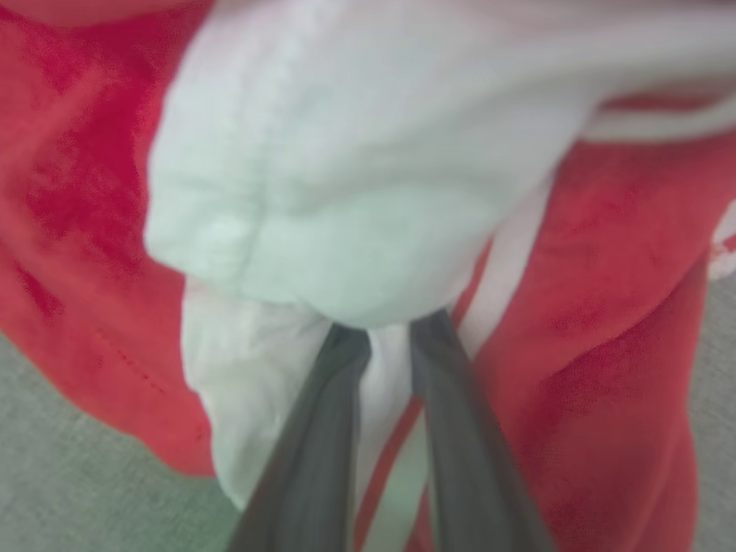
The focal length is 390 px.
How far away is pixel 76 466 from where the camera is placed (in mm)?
113

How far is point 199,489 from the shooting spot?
0.108 meters

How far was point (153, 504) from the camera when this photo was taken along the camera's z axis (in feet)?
0.359

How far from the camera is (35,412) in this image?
0.380ft

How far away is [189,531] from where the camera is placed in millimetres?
108

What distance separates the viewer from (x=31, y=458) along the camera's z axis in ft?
0.380
